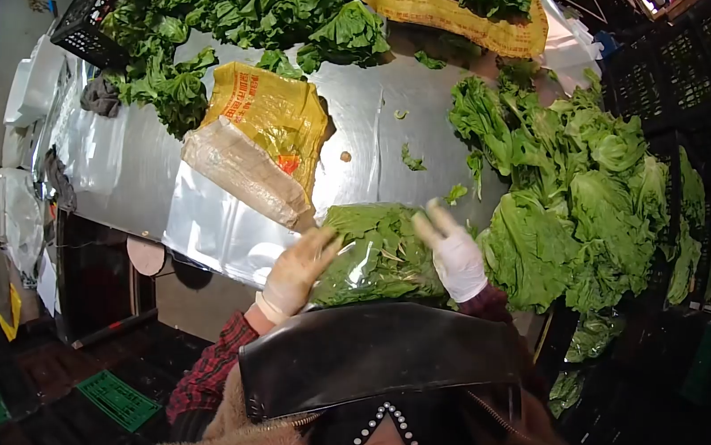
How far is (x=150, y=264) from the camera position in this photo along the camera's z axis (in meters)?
1.01

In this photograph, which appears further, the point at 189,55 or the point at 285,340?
the point at 189,55

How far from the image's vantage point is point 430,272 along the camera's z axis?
0.43 metres

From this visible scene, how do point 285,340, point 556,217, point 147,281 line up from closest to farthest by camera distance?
point 285,340, point 556,217, point 147,281

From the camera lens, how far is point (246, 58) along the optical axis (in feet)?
2.07

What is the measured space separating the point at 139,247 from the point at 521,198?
1.47m

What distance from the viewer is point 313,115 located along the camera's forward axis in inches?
23.74

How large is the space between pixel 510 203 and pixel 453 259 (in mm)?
219

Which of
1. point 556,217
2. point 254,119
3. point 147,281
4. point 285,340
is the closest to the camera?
point 285,340

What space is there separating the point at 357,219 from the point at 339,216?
0.129 ft

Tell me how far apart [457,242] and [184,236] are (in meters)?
0.64

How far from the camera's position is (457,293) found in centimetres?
39.8

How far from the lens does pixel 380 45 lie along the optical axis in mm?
572

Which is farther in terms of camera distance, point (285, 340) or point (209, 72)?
point (209, 72)

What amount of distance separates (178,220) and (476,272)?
704 mm

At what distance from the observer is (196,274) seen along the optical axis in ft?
4.78

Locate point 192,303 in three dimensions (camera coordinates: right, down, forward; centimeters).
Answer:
(-101.5, 52.3, 144.6)

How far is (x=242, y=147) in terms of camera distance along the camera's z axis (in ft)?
1.88

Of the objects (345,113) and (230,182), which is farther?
(345,113)

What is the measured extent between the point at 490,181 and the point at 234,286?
1.36 meters

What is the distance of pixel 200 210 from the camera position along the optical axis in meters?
0.62

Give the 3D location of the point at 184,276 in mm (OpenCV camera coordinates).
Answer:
(-1074, 353, 1460)

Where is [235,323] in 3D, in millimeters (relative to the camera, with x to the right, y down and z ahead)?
(-185, 159, 379)
